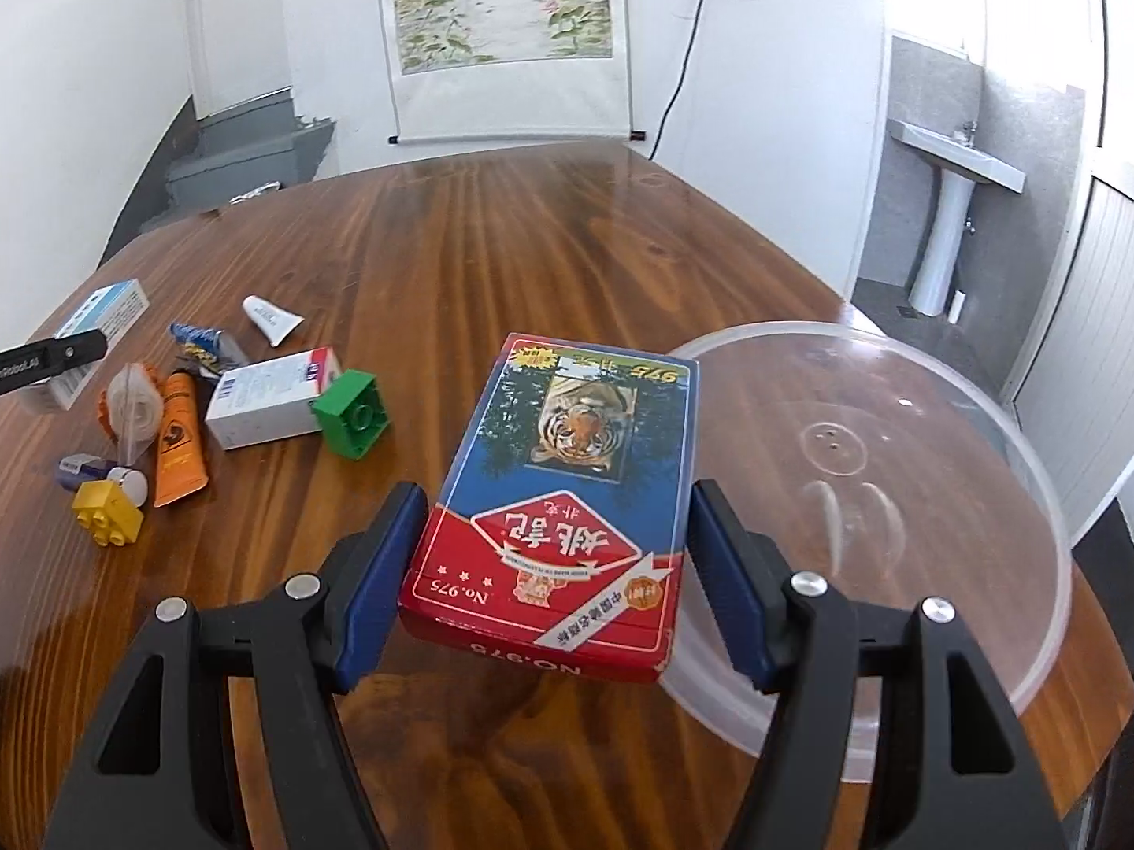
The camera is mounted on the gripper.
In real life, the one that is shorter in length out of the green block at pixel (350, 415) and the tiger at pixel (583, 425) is the tiger.
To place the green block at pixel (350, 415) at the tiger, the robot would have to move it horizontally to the right in the image.
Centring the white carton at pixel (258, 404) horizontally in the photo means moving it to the right.
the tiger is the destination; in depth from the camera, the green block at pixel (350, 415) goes closer
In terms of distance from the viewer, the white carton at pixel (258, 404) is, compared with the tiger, farther.
